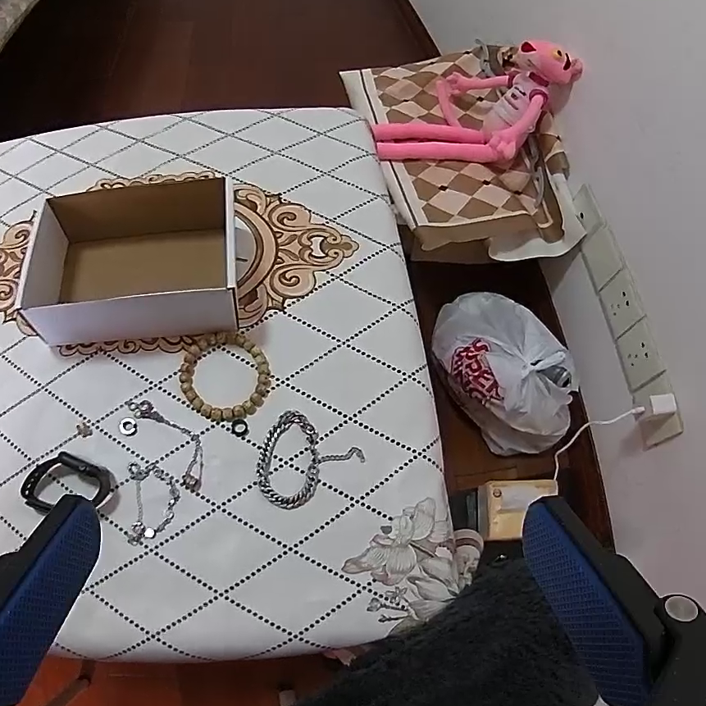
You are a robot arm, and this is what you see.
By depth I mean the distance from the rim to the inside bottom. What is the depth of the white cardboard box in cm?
6.9 cm
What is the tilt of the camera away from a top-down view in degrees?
26 deg
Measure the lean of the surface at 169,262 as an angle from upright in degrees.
89 deg
